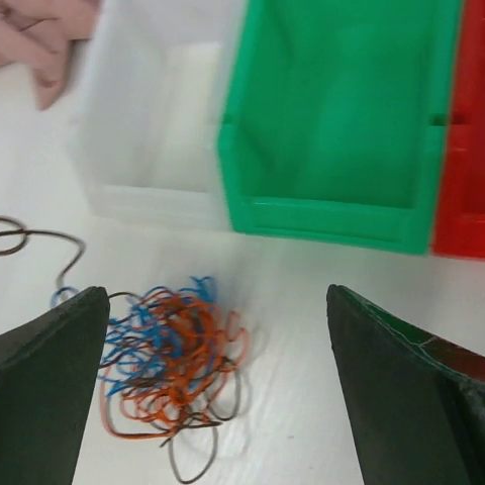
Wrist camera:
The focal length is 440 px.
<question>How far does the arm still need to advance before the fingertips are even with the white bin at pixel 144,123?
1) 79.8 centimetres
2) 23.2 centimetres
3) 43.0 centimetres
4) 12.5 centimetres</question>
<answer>2) 23.2 centimetres</answer>
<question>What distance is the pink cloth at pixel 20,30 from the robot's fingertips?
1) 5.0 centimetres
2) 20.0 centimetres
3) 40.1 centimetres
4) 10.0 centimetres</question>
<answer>3) 40.1 centimetres</answer>
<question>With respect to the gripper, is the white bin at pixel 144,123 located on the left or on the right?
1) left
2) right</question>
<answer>1) left</answer>
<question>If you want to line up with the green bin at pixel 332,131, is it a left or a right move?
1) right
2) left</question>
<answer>1) right</answer>
